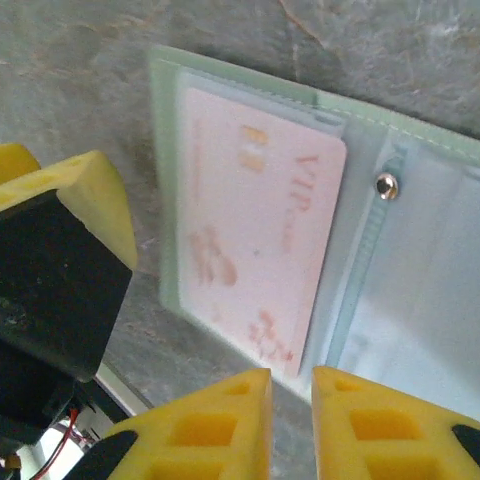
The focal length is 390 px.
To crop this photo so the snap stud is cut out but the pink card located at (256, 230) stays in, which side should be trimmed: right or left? right
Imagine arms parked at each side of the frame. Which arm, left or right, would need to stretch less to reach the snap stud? right
